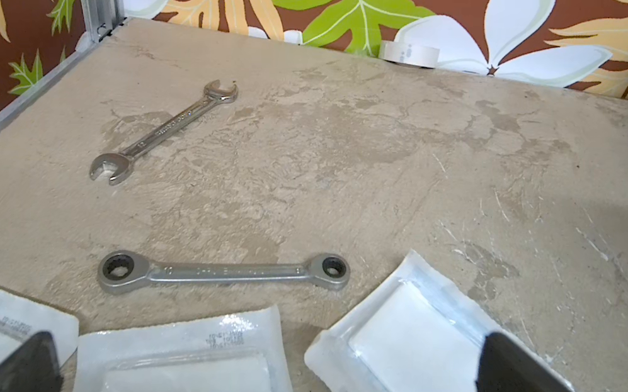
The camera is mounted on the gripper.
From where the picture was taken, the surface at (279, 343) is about 215 mm away.
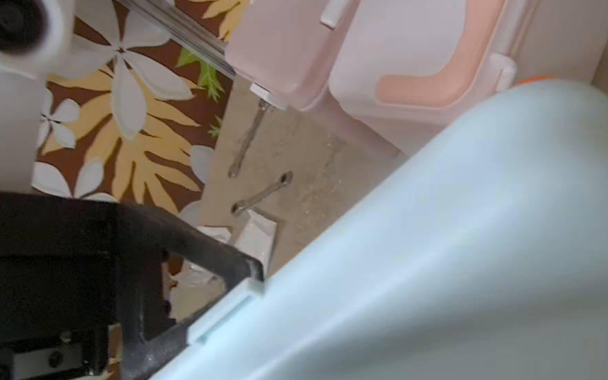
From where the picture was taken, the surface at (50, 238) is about 179 mm away.
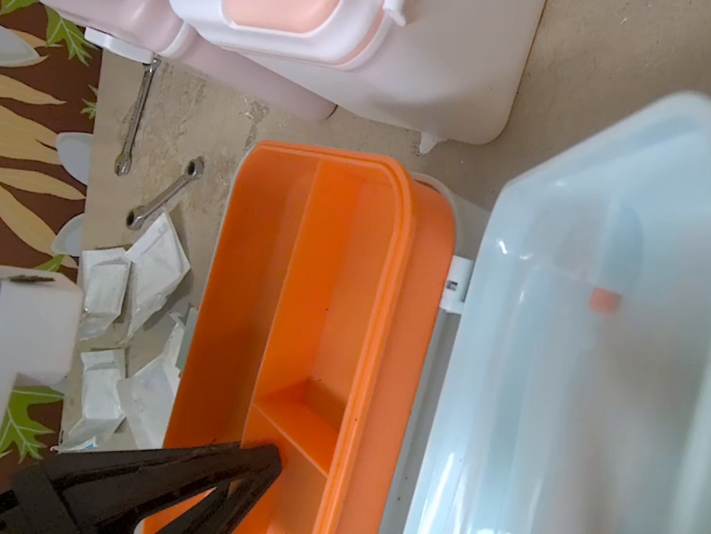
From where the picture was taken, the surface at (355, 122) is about 451 mm away.
